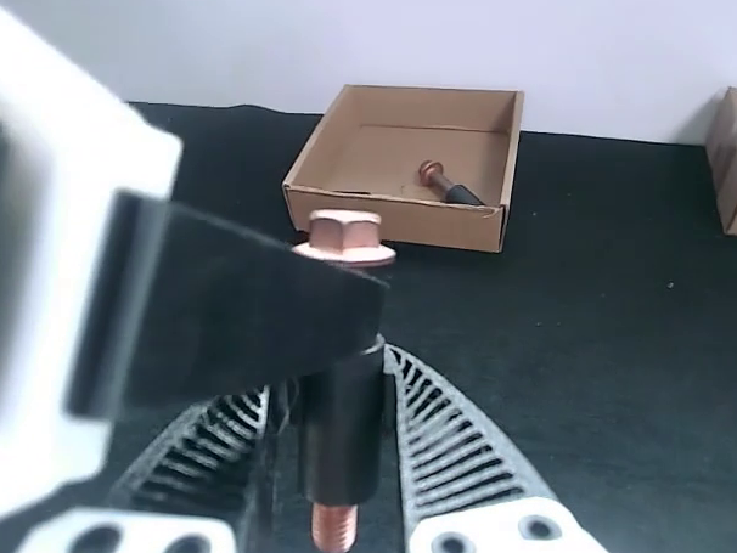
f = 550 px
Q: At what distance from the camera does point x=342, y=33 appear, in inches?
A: About 19 in
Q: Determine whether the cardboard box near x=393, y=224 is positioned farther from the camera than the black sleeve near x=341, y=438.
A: Yes
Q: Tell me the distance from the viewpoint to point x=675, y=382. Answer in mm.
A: About 317 mm
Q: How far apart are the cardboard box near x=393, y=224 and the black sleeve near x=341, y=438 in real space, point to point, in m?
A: About 0.30 m
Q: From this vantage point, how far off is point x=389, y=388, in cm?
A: About 12 cm
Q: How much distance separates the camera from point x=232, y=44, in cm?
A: About 51 cm
